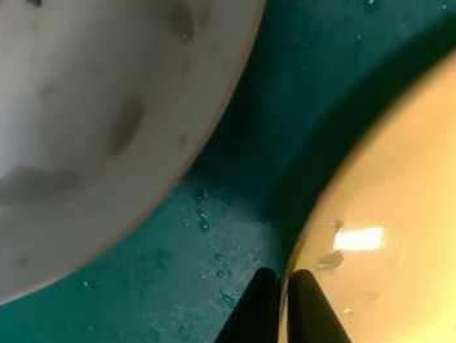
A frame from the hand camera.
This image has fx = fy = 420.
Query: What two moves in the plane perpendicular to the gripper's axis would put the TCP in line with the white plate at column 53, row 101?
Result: Shift 50 mm to the left and 40 mm up.
